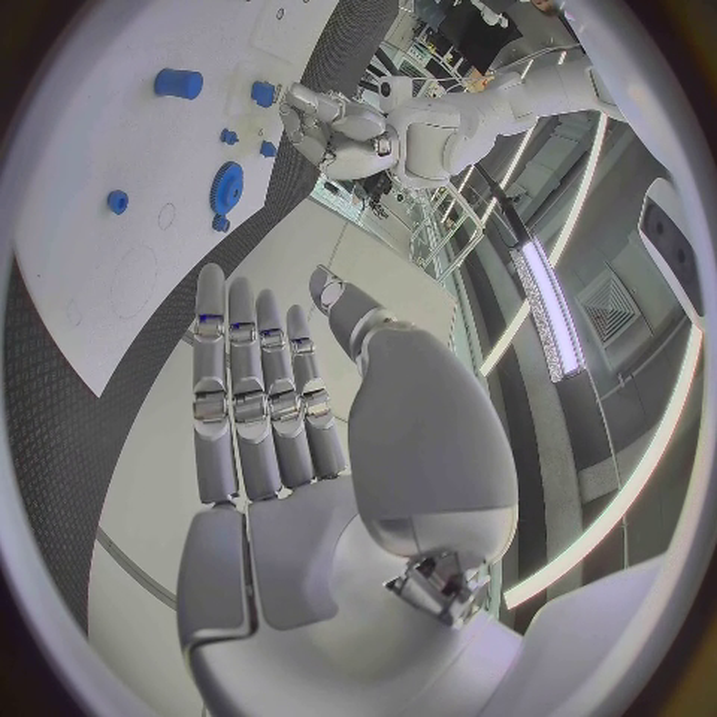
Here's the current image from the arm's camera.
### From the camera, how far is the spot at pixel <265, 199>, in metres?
About 0.371 metres.

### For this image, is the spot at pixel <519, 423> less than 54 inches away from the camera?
No.

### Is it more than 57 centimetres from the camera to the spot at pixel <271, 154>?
No.

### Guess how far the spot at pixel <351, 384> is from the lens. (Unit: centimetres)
About 134.0 centimetres.

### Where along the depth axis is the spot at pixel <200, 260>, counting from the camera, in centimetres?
About 25.0 centimetres.

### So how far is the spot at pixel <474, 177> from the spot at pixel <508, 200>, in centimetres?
About 390.8 centimetres.

